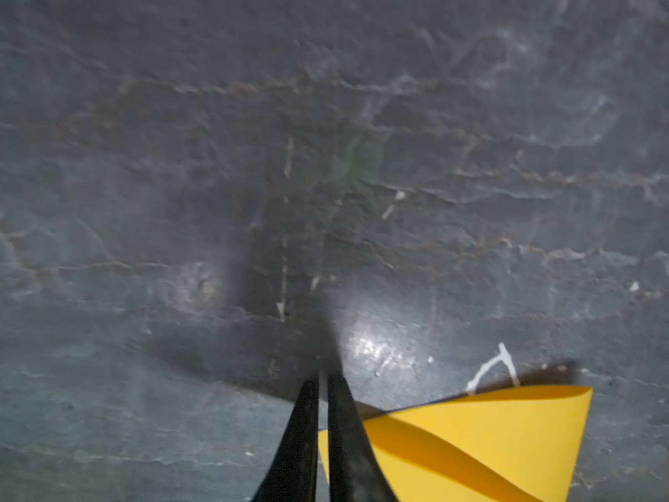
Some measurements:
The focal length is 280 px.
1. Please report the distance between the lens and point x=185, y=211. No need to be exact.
7 centimetres.
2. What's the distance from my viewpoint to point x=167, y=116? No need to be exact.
6 centimetres.
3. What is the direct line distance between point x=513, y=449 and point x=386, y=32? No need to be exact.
13 centimetres.
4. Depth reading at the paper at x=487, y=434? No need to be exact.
11 centimetres.
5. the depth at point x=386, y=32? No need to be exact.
6 centimetres.
